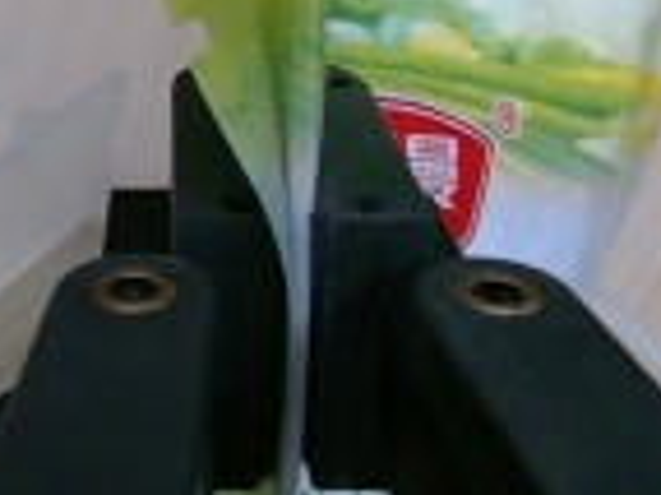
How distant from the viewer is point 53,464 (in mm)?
59

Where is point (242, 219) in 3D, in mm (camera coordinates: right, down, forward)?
(-8, -2, 86)

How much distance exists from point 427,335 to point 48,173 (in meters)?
0.157

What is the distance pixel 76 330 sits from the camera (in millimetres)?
70

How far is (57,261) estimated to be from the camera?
251 millimetres

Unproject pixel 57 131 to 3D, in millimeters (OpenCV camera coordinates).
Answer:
(-57, -24, 202)

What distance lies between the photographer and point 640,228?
1.077 ft

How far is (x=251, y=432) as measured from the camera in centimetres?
8.9

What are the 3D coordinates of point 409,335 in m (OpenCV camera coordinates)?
(0.006, 0.006, 0.079)

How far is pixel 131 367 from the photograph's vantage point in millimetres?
67

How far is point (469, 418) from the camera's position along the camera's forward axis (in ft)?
0.228

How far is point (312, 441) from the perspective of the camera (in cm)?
9.1

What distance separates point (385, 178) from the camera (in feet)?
0.295
